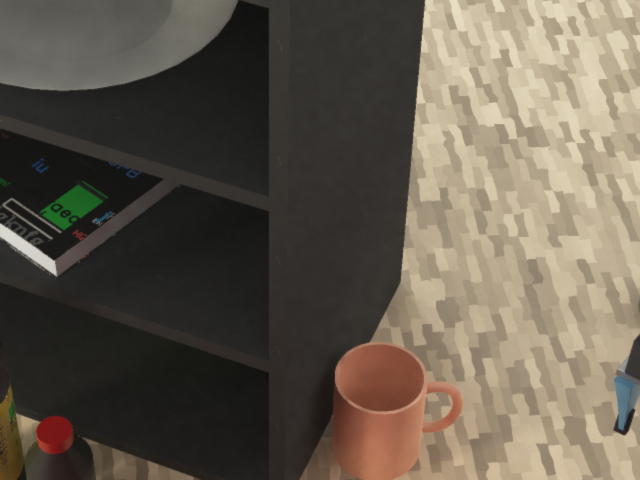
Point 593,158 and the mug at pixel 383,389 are 0.44 m apart.
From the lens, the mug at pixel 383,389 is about 1.51 m away.
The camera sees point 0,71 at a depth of 1.25 m.
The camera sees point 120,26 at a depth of 1.31 m.
